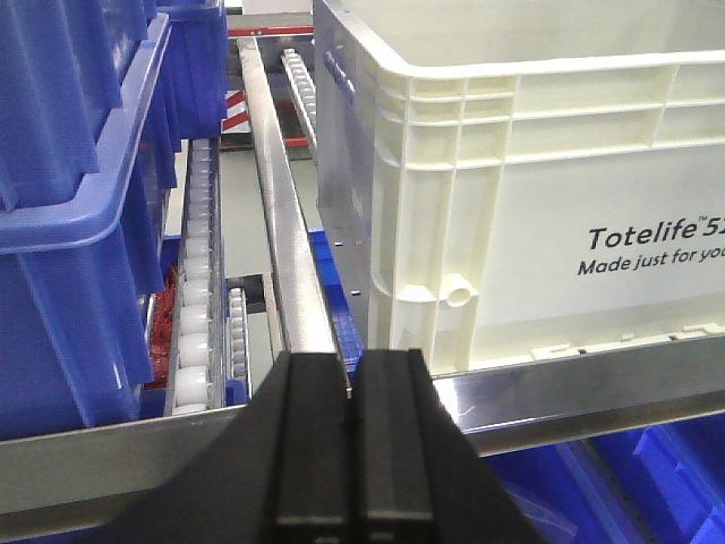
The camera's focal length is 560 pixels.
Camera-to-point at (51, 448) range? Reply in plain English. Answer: About 33.2 cm from the camera.
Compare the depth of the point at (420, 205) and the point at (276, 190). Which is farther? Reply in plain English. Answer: I'd go with the point at (276, 190).
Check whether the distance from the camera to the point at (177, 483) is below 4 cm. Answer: No
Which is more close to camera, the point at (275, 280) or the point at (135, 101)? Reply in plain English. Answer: It's the point at (135, 101).
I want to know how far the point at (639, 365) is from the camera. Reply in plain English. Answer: 40.8 cm.
